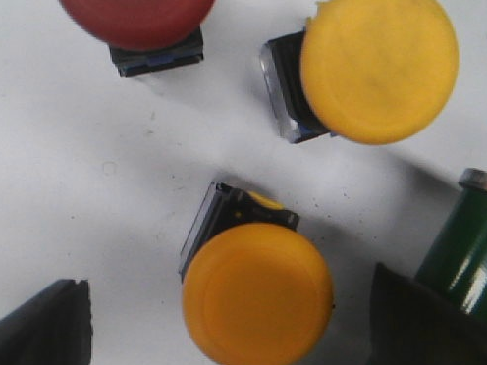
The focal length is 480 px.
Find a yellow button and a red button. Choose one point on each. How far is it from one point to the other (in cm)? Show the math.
Yellow button: at (379, 67), depth ≈ 11.4 cm
Red button: at (138, 18), depth ≈ 10.6 cm
Gap across the image ≈ 5.6 cm
Depth gap = 11.4 - 10.6 = 0.8 cm
Distance = sqrt(gap across the image^2 + depth gap^2) = sqrt(5.6^2 + 0.8^2) = 5.7 cm
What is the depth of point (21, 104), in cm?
17.7
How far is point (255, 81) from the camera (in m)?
0.185
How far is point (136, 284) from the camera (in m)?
0.192
